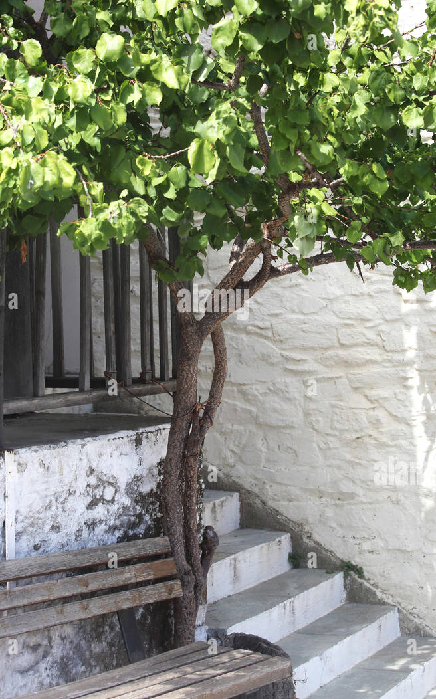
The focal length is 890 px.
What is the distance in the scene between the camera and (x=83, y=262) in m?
4.03

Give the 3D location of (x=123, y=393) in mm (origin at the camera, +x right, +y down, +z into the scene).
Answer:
(-427, 196, 4010)

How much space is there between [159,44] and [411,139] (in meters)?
0.89

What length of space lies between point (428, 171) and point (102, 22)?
1081 millimetres

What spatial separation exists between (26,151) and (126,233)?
318 millimetres

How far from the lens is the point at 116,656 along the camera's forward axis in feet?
12.1

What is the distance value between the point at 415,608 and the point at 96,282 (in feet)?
8.80

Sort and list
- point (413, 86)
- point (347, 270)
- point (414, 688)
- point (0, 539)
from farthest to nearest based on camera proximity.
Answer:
1. point (347, 270)
2. point (414, 688)
3. point (0, 539)
4. point (413, 86)

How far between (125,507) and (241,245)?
1.22 meters

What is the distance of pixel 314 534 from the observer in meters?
5.01

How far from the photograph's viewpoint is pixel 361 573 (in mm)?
4876

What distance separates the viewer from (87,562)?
11.1 ft

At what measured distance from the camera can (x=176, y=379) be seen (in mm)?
4260

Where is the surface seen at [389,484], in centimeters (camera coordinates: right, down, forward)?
(92, 72, 480)

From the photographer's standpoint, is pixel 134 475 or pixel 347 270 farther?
pixel 347 270

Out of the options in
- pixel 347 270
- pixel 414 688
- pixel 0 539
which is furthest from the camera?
pixel 347 270

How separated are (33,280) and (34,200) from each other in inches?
87.4

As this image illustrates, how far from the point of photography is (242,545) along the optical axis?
15.3ft

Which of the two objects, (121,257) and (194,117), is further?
(121,257)

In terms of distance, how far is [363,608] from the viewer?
4.73 metres

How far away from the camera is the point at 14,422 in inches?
181

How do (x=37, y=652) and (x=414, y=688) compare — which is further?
(x=414, y=688)

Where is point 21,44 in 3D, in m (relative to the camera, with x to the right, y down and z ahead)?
(-0.55, -0.86, 2.47)
